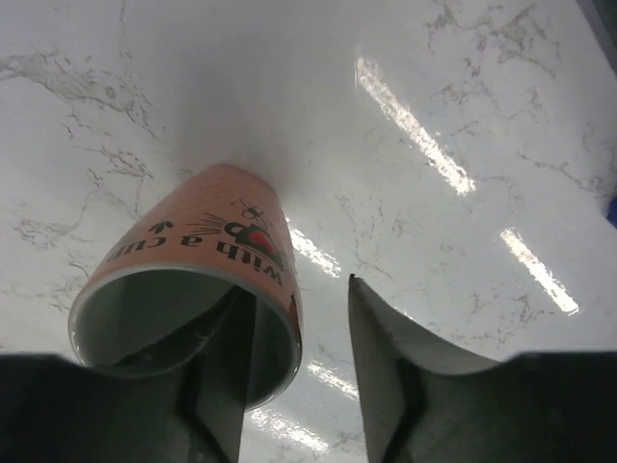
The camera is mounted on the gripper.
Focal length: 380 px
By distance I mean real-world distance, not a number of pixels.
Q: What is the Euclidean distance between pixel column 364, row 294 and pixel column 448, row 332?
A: 14.3 centimetres
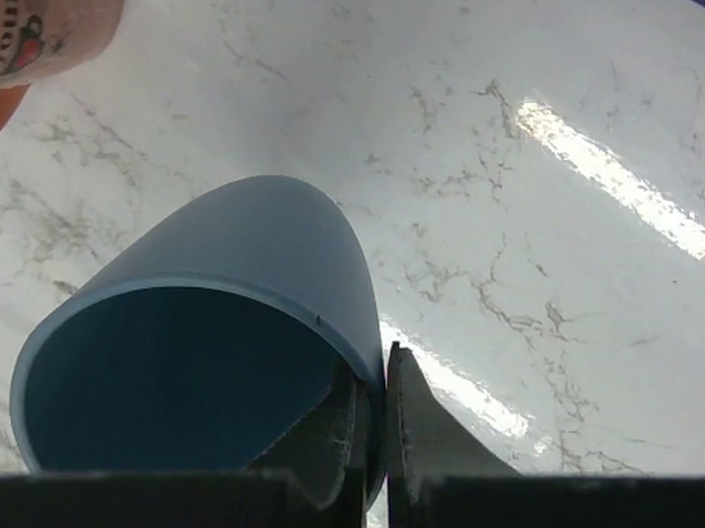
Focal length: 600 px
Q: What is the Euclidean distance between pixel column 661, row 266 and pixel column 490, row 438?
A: 11.0 centimetres
